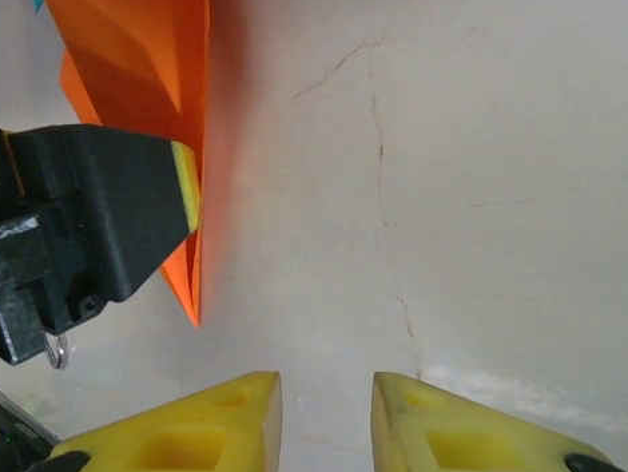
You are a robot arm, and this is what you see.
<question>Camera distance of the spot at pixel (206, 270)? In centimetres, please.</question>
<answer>Around 24.6 cm</answer>
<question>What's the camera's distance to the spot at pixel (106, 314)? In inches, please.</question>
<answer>Around 13.1 in</answer>
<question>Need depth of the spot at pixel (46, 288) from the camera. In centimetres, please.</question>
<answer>Around 15.7 cm</answer>
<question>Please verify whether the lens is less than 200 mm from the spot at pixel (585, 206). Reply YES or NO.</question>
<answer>YES</answer>
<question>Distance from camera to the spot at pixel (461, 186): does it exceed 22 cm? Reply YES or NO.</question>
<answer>NO</answer>
